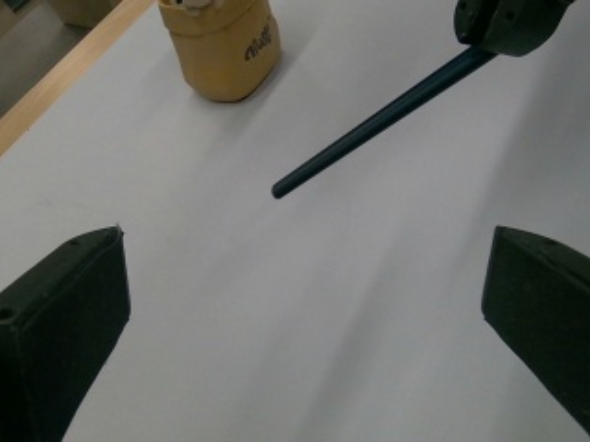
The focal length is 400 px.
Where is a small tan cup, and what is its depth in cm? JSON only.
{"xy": [227, 35], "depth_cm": 27.1}
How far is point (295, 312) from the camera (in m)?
0.21
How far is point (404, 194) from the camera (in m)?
0.23
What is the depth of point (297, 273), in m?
0.23
